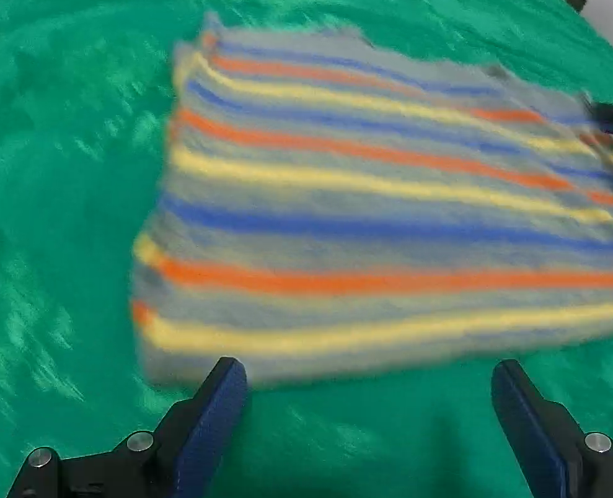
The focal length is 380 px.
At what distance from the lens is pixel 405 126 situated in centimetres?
24.5

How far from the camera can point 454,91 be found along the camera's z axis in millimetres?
285

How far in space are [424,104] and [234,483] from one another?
0.269 metres

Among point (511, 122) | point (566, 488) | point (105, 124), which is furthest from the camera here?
point (511, 122)

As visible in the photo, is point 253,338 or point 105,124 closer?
point 253,338

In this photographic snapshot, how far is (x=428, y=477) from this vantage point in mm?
137

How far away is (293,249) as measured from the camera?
18.3 cm

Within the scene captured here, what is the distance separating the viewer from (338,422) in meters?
0.146

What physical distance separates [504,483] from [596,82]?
1.864 feet

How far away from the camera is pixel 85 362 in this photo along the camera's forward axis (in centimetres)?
13.9

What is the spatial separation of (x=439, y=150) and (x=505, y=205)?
2.30 inches

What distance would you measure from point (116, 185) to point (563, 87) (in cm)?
46.9

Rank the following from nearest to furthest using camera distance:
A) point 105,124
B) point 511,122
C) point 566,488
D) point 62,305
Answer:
point 566,488 < point 62,305 < point 105,124 < point 511,122

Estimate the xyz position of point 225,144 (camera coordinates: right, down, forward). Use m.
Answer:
(-0.047, -0.059, 0.209)

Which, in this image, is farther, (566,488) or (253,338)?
(253,338)

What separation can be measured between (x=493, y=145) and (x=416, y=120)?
0.065 m

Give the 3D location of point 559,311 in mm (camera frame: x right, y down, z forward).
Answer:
(151, 37, 192)

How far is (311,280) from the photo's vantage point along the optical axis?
17.7 centimetres

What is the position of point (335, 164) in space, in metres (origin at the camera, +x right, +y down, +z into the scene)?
(0.016, -0.049, 0.216)

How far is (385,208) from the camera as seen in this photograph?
0.206 m

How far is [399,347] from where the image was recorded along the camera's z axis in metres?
0.167

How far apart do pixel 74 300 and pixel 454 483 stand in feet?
0.620
